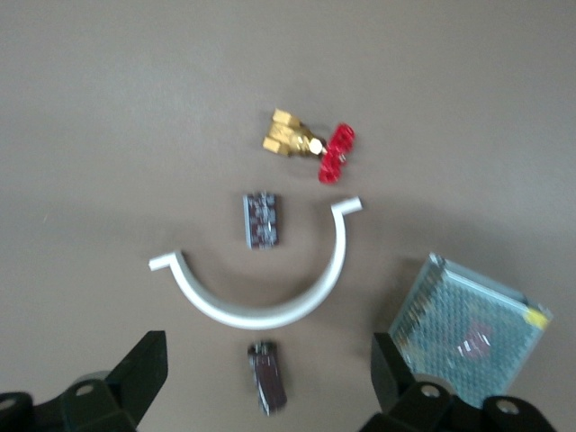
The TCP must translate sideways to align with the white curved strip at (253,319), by 2.4 cm left.
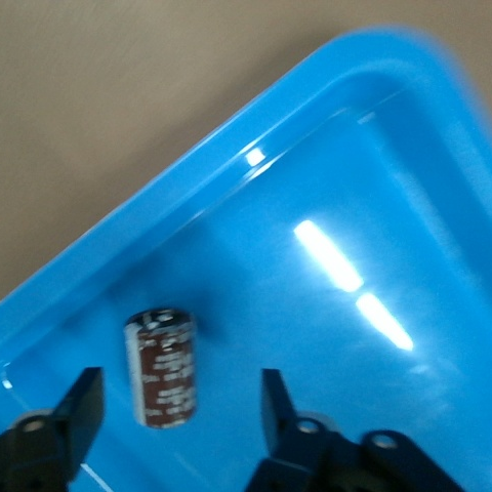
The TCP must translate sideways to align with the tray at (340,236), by 7.3 cm right.
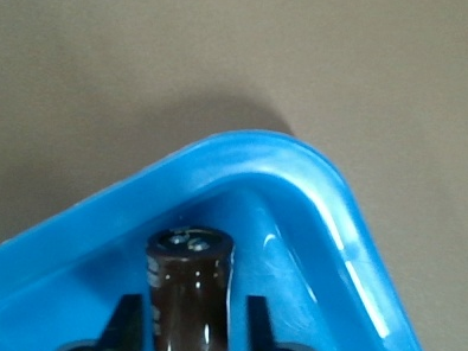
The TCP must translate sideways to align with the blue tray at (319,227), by 4.1 cm right.
